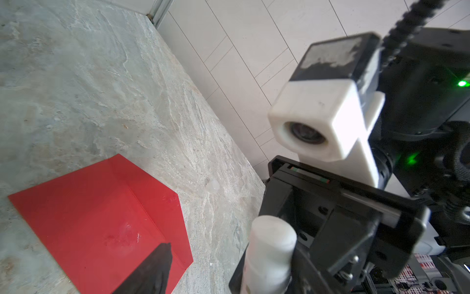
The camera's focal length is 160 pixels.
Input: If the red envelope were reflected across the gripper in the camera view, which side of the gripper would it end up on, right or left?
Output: right
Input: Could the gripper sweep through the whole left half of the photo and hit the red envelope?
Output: yes
